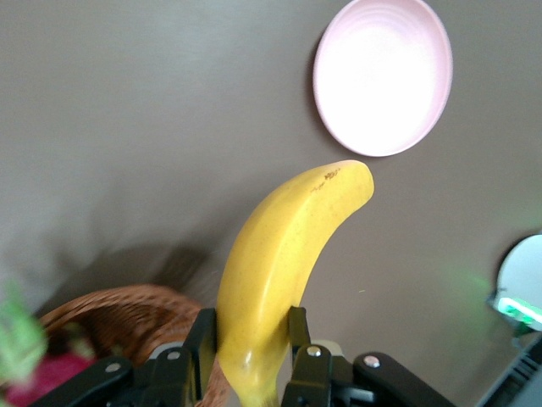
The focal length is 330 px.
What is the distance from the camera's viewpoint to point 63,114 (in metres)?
0.340

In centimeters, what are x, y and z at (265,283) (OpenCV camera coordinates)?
(-0.3, 3.4, 14.1)

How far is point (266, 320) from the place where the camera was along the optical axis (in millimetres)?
140

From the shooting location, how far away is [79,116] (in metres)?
0.345

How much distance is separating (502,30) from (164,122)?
0.486 meters

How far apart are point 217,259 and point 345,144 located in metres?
0.222

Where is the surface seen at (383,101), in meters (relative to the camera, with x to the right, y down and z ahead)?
(0.146, -0.137, 0.432)

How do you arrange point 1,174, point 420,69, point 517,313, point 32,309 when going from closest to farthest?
point 1,174 < point 32,309 < point 420,69 < point 517,313

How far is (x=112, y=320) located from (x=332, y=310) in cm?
31.0

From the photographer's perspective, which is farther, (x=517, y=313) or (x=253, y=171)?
(x=517, y=313)

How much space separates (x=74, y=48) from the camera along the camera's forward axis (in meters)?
0.328

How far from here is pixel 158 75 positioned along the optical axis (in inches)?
14.02

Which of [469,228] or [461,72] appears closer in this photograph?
[461,72]

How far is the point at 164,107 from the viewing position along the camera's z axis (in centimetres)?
36.6

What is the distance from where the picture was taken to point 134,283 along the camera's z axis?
0.407 meters

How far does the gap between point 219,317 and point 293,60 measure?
0.333 m

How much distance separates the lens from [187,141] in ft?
1.255

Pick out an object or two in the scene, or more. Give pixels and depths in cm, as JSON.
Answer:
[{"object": "banana", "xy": [284, 263], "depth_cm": 14.7}]
